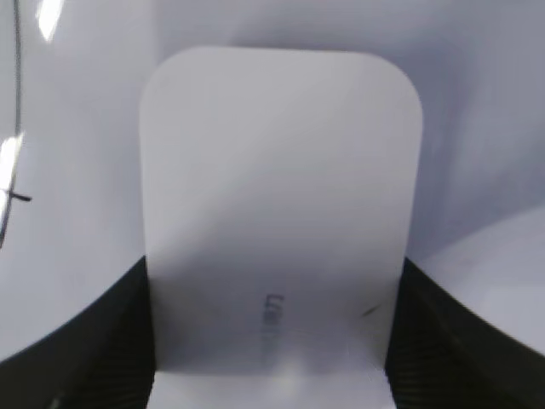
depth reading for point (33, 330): 6.3 in
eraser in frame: yep
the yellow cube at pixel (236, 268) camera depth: not in the image
